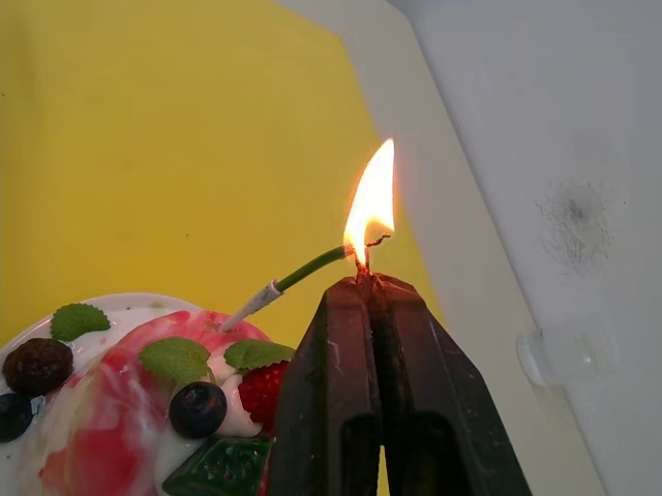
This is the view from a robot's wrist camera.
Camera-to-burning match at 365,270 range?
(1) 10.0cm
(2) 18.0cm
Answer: (1) 10.0cm
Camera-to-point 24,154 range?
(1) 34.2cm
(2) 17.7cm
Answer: (2) 17.7cm
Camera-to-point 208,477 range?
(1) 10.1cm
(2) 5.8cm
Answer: (1) 10.1cm
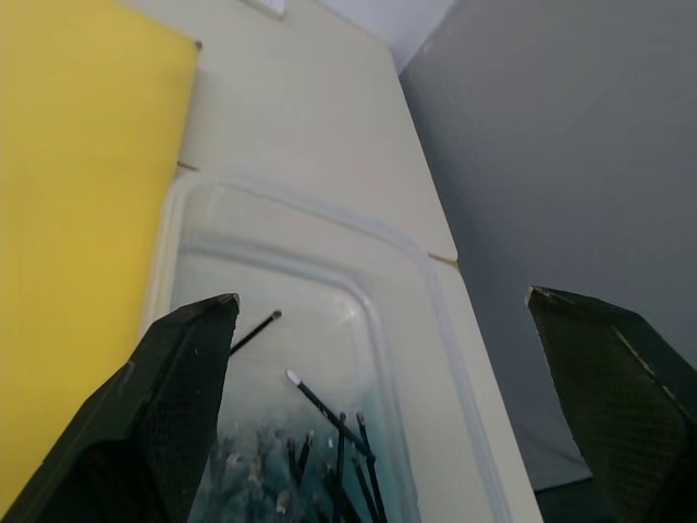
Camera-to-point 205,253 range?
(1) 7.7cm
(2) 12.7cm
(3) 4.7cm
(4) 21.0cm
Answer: (4) 21.0cm
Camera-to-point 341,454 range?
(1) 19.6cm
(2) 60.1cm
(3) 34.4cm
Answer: (1) 19.6cm
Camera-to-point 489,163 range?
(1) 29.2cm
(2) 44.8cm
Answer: (2) 44.8cm
